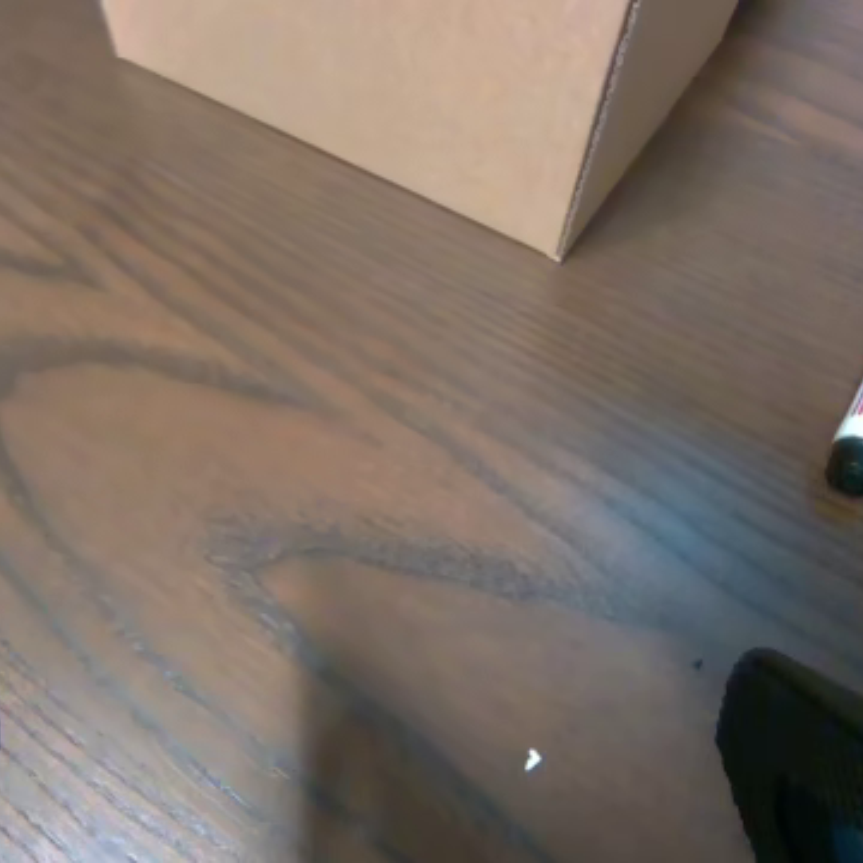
1. How far must you still advance to be level with the box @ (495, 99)?
around 15.5 centimetres
2. How much do the fingers need to go left or right to get in line with the box?
right: 3.9 centimetres
3. To get the box straight ahead of the gripper, up or down in its camera view?
up
